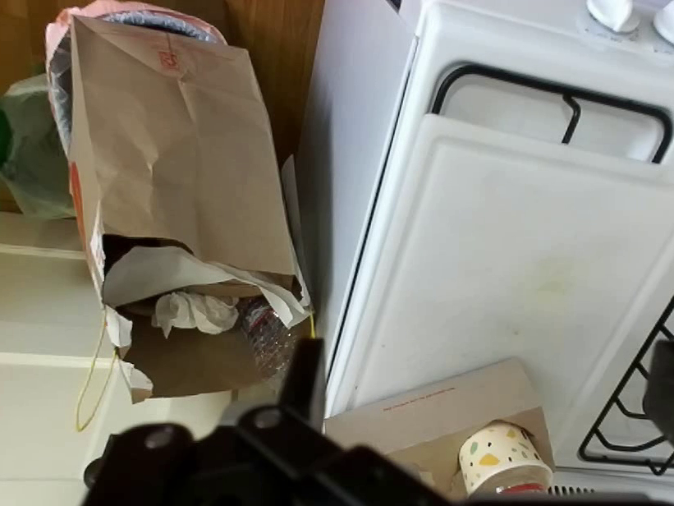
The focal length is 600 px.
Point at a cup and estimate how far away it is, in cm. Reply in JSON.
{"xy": [495, 453], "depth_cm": 56.0}
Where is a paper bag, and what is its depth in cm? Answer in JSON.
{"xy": [186, 164], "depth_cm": 67.0}
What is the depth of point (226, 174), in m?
0.704
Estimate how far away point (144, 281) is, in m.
0.658
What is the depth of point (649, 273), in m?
0.597
